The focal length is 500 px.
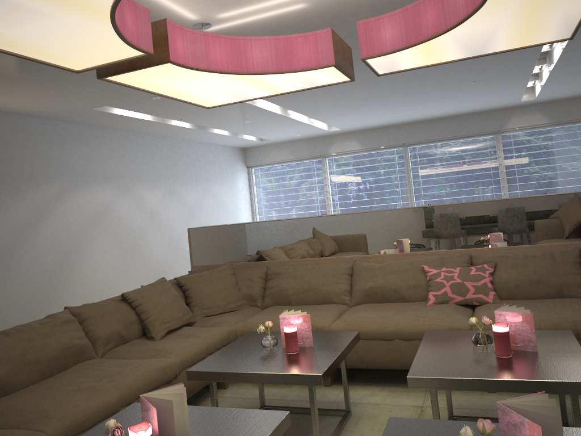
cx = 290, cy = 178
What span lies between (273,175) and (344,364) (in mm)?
8747

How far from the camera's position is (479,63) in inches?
225

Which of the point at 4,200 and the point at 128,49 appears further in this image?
the point at 4,200

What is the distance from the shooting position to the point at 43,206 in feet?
19.9

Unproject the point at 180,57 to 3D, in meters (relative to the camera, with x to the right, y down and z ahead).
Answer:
(-0.57, -0.63, 2.61)

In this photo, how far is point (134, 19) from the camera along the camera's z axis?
2.28 m

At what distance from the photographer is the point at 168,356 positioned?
2669mm

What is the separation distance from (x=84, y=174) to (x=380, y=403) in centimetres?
534

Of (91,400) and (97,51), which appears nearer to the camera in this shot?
(91,400)

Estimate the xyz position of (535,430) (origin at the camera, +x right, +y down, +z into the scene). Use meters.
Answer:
(0.55, 0.57, 1.13)

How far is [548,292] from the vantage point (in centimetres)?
299

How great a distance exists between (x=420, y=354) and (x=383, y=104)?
5.83m

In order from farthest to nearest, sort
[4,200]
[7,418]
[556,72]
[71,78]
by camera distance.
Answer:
[556,72] > [4,200] > [71,78] > [7,418]

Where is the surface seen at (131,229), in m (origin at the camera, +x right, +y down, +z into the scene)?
(-2.37, 0.76, 7.51)

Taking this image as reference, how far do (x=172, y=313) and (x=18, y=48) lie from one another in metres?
1.80

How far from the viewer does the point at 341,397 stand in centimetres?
285

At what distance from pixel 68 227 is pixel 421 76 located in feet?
15.8

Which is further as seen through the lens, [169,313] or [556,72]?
[556,72]

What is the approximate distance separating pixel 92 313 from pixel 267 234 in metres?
1.56

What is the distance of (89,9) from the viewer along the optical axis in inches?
72.5

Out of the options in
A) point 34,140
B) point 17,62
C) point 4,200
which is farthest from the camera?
point 34,140

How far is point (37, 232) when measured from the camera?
19.5ft

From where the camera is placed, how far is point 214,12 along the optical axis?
3.49 m
